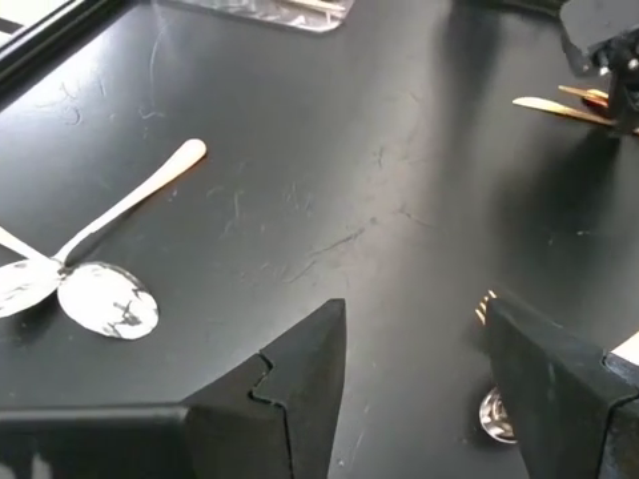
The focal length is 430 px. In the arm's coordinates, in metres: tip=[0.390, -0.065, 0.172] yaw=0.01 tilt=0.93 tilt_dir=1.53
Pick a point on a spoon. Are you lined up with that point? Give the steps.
Spoon: at (121, 317)
Going straight down, the gripper lands at: (375, 438)
Error right in the picture ≈ -0.167 m
Error up in the picture ≈ 0.071 m
Picture right, in the arm's axes = (cos(yaw), sin(yaw)) = (cos(0.01), sin(0.01)) = (1.000, 0.010)
Picture up, in the arm's axes = (-sin(yaw), cos(yaw)) = (-0.010, 1.000)
Move = error right × picture right + error up × picture up = -0.167 × (1.000, 0.010) + 0.071 × (-0.010, 1.000) = (-0.168, 0.069) m
New position = tip + move = (0.390, -0.065) + (-0.168, 0.069) = (0.222, 0.004) m
Distance to move = √((-0.168)² + 0.069²) = 0.182 m
Lined up (within 0.02 m)? 0.182 ≥ 0.02, so no
